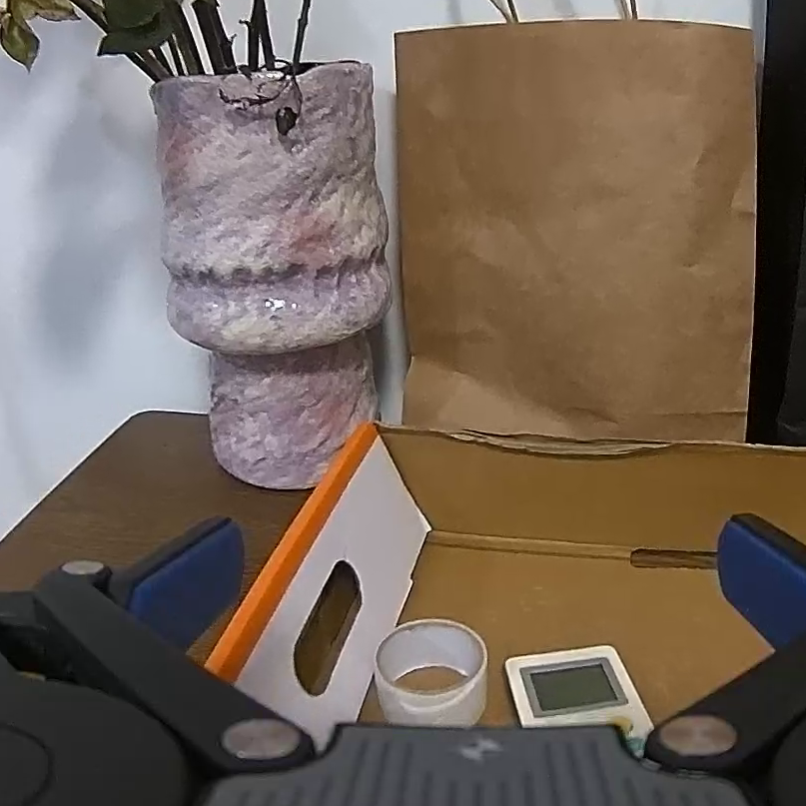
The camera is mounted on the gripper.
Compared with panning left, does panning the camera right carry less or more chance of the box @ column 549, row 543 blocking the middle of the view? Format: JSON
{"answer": "more"}

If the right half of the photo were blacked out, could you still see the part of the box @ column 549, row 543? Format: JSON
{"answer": "no"}

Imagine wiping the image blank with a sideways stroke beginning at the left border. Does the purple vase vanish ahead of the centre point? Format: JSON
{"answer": "yes"}

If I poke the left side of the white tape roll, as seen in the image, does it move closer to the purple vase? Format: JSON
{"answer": "no"}

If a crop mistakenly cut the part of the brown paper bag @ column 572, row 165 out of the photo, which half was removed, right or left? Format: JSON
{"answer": "right"}

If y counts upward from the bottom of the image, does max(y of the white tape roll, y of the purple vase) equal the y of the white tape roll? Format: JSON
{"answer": "no"}

